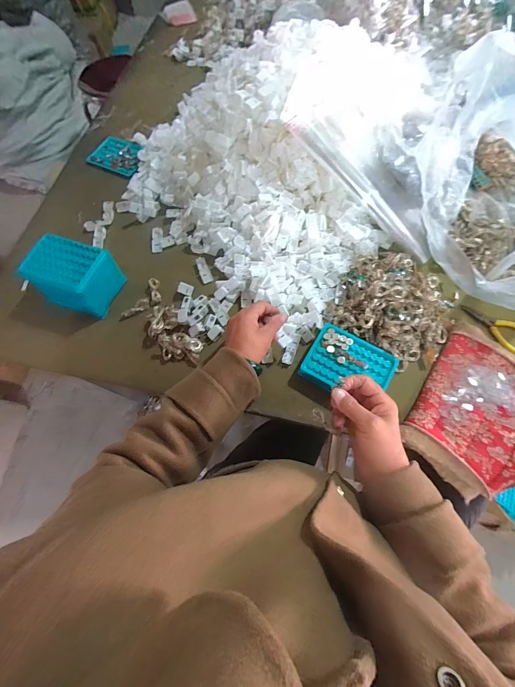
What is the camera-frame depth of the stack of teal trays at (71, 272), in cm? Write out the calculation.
Opposite edges: (23, 258), (121, 291)
Physical size across the view ≈ 18.1 cm
Size in the image = √((121 - 23)² + (291 - 258)²) = 103 px
Focal length ≈ 300 px
Distance from the camera = focal length · physical size / size in the image = 300 · 18.1 / 103 = 52.7 cm
